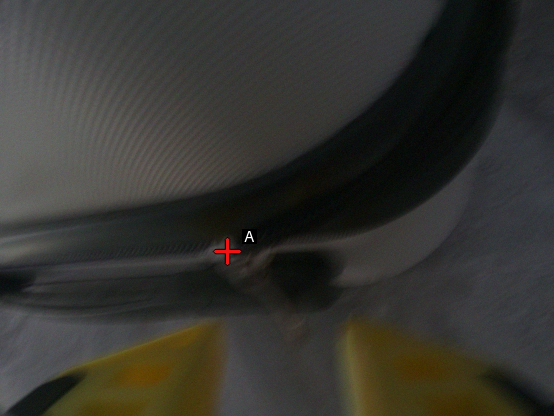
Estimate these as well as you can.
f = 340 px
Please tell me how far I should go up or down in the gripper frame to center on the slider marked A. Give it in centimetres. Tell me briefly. Target offset 3.3 cm up.
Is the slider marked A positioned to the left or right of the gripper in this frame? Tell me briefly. Should be left.
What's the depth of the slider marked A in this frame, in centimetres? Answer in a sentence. The depth is 7.2 cm.
